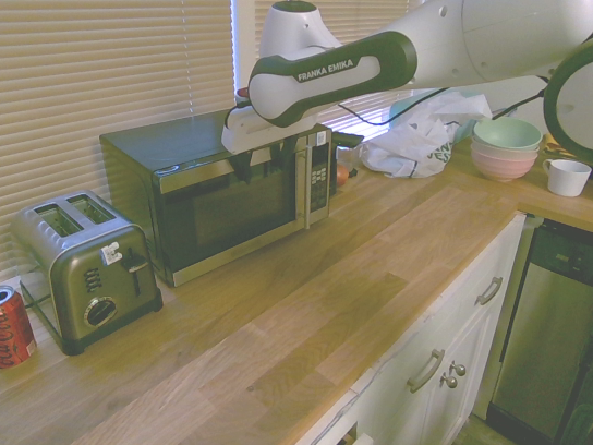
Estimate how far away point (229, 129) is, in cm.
73.6
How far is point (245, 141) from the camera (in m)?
0.758
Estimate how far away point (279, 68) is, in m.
0.560
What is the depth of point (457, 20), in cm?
43.1
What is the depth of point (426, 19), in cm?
45.0
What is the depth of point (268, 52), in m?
0.670
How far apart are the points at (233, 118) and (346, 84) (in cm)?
27.0
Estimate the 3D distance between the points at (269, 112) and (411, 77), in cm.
20.0
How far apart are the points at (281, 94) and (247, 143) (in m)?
0.215
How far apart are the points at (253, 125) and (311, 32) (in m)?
0.193
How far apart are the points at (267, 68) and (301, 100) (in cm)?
6.7
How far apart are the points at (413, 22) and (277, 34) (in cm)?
24.6
